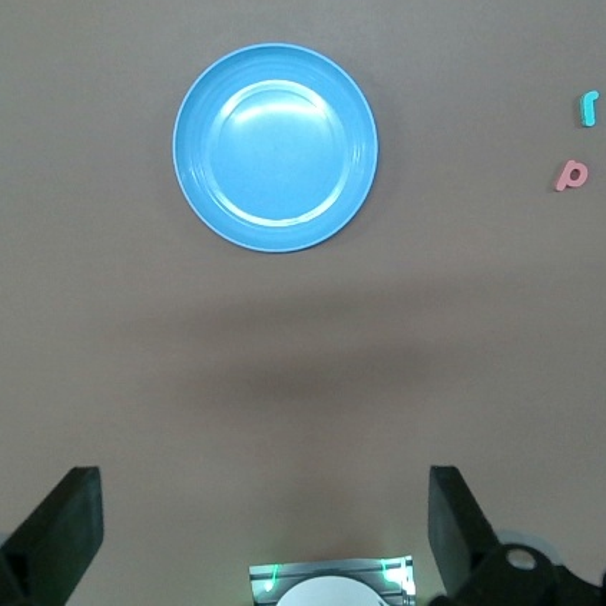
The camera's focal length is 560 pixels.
fingertips → the blue plate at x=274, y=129	0.434 meters
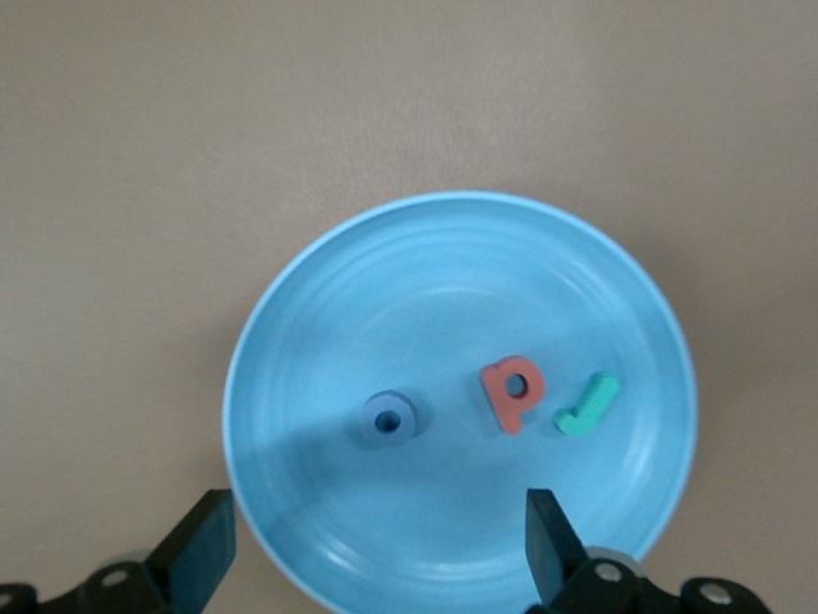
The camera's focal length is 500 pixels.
fingertips → the blue plate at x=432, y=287	0.092 meters
